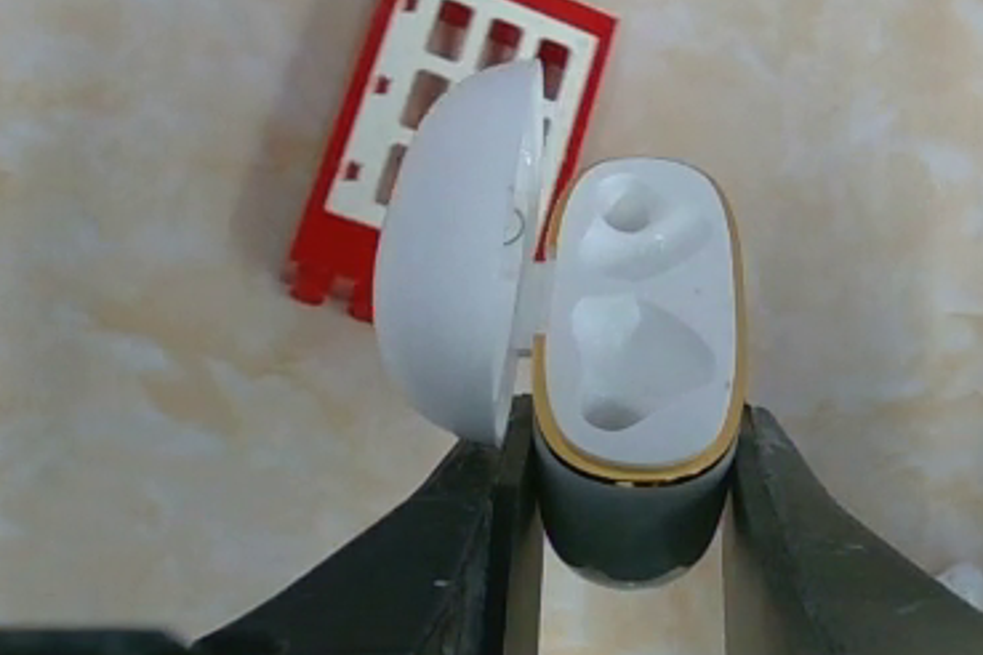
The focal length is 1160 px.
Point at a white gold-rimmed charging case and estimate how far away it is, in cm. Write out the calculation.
Pixel: (622, 312)
Endpoints: (390, 205), (734, 433)
Span in the image = √((734 − 390)² + (433 − 205)²) = 413 px
Physical span ≈ 4.2 cm
Depth = focal length × physical span ÷ span in the image = 1160 × 4.2 ÷ 413 = 11.8 cm
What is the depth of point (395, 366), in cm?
11.8
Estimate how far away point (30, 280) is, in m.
0.293
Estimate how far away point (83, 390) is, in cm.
29.3
